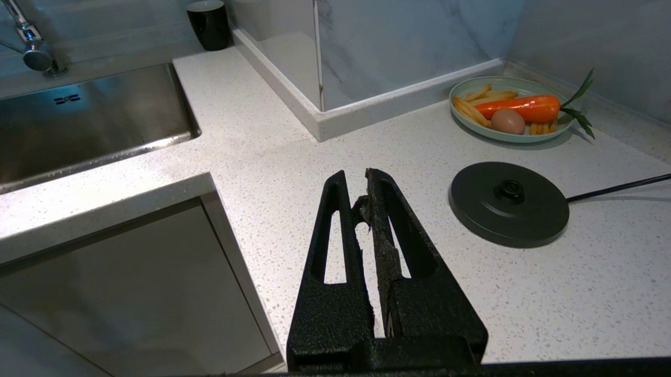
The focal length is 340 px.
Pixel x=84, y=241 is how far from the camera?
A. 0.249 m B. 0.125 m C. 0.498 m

C. 0.498 m

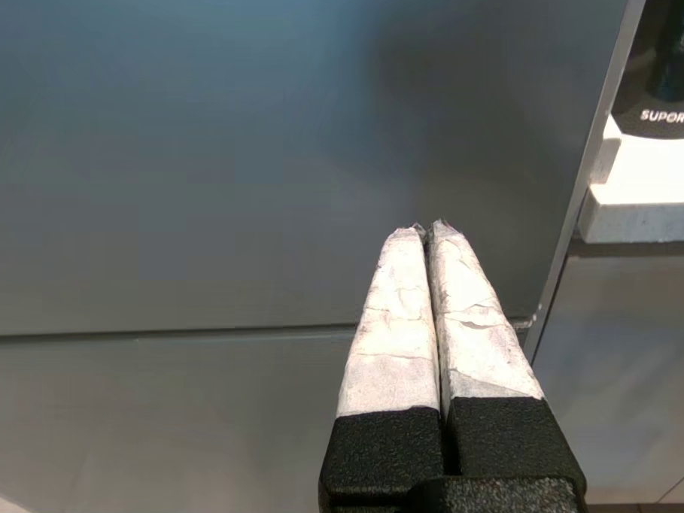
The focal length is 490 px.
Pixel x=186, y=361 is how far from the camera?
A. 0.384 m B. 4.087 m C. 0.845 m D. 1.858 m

A. 0.384 m

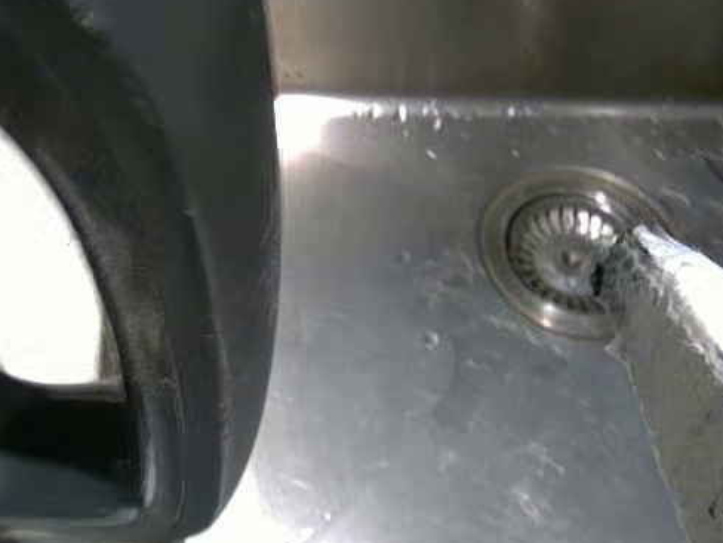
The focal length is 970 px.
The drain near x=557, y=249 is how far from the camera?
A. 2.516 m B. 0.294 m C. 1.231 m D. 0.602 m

D. 0.602 m

